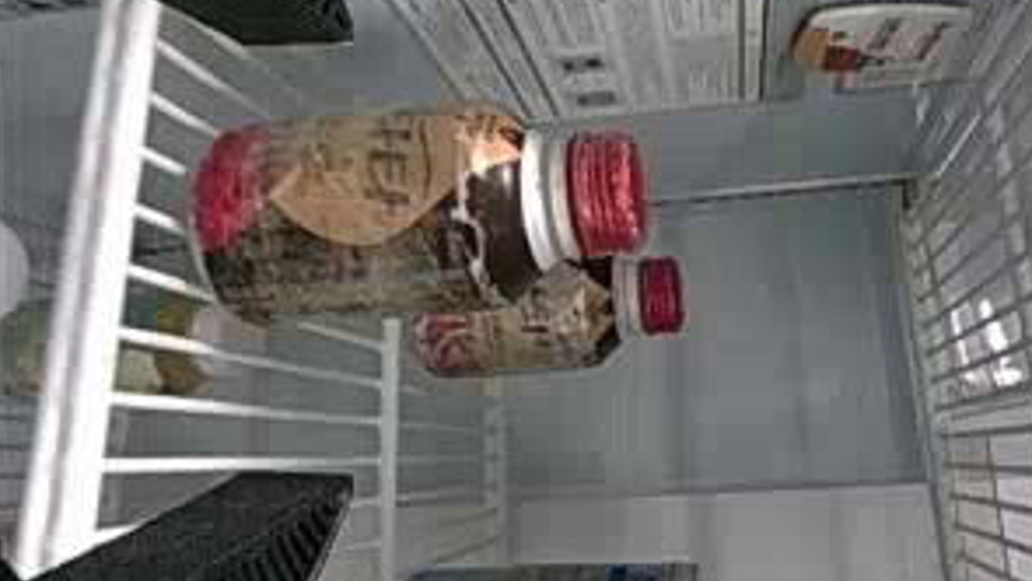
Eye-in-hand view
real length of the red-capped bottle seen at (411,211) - 5.0 inches.
